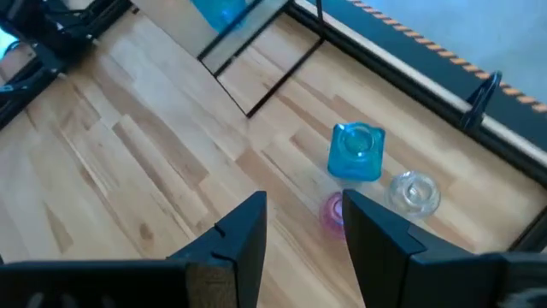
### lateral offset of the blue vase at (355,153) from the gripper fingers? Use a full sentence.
In the left-right direction, the blue vase at (355,153) is displaced from the claw by 8.3 centimeters right.

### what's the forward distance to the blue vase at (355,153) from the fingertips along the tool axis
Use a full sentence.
The forward distance from the fingertips along the tool axis to the blue vase at (355,153) is 22.2 centimeters.

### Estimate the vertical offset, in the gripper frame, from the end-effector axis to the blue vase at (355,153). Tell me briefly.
Shift 6.3 centimeters down.

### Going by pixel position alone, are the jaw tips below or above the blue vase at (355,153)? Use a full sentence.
The jaw tips appear below the blue vase at (355,153) in the 2D image.

